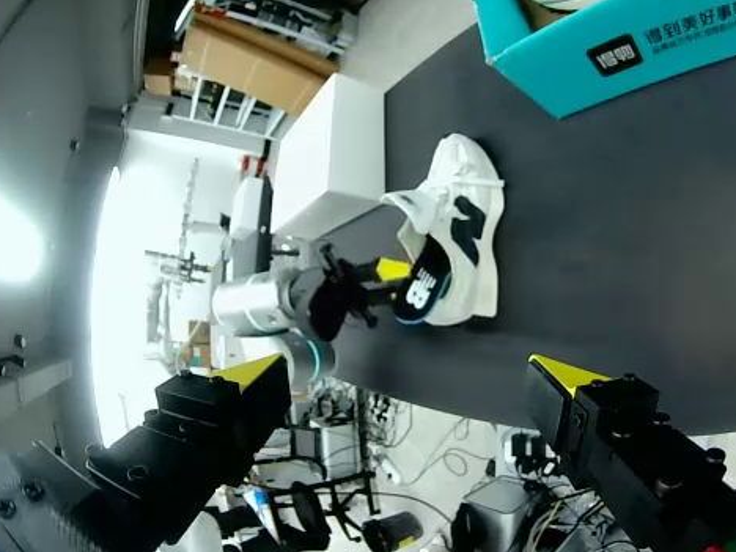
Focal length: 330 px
How far is the point at <401, 238> from where the picture was taken? Measure in cm. Leave out the unit.
Answer: 45.4
I'd like the distance from the camera to the point at <507, 445>. Measure in cm. Leave out the unit.
Answer: 104.4
please estimate depth for the point at <381, 27>
Measure in cm. Leave out the unit.
Answer: 241.4
What's the distance from my viewpoint to the point at <604, 158>? Measure in cm. Leave out the unit.
Answer: 30.5
